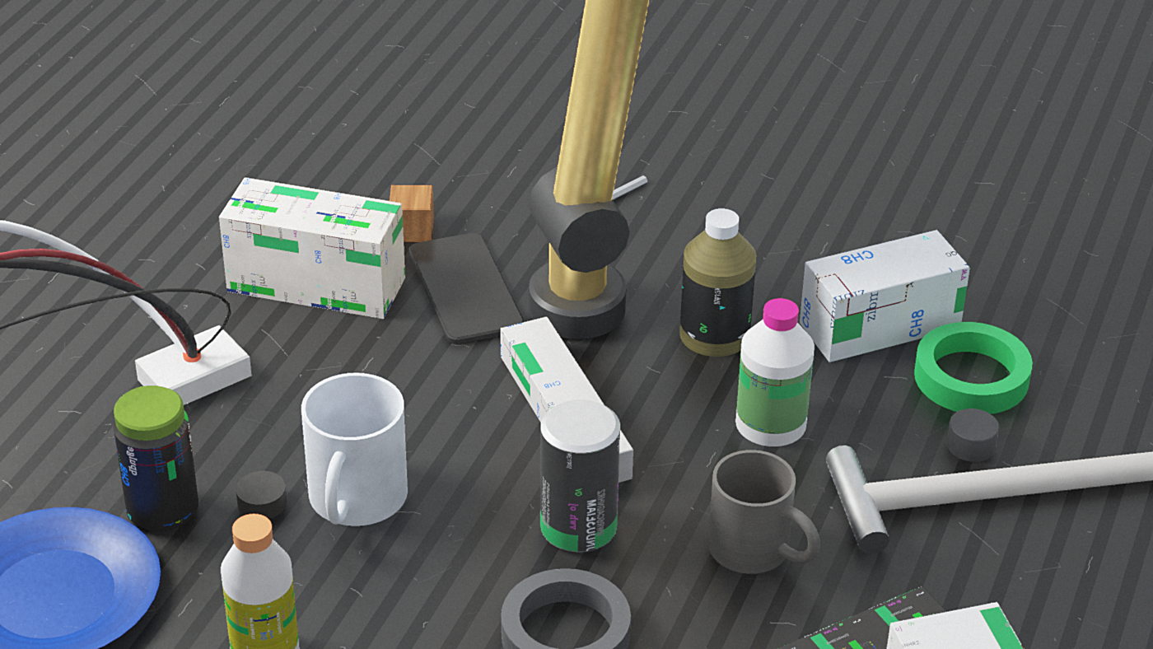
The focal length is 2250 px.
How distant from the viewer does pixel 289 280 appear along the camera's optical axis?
2.16m

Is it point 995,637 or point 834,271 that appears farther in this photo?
point 834,271

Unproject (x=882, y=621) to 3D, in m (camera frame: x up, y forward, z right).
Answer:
(-0.239, 1.812, 0.246)

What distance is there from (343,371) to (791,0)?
2.717ft

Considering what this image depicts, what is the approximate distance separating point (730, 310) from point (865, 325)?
0.13 m

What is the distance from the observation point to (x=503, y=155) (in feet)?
7.82

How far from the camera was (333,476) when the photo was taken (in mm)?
1873

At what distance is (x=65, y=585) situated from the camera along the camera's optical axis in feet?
6.16

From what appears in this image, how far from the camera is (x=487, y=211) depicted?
7.560 feet

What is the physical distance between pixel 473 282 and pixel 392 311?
85mm

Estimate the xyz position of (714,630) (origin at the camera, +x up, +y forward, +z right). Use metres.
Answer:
(-0.252, 1.853, 0.113)

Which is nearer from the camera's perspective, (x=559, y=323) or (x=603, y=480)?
(x=603, y=480)

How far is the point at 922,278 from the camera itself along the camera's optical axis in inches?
82.80

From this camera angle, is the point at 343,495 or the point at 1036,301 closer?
the point at 343,495

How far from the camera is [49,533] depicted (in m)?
1.92

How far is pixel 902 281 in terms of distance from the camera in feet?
6.89

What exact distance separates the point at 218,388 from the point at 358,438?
0.25m
